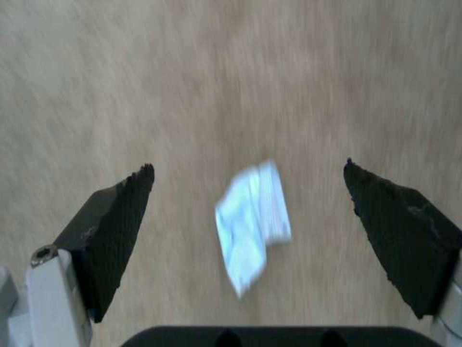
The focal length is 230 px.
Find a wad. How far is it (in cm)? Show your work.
Location: (252, 221)
Endpoints: (218, 236), (289, 221)
Size in pixels = sqrt((289 - 218)^2 + (236 - 221)^2) = 73 px
Physical size: about 9.0 cm
Distance from the camera = focal length * physical size / size in pixels = 230 * 9.0 / 73 = 28.4 cm
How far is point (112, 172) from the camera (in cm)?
31.5
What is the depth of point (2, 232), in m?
0.30
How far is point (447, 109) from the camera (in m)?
0.33
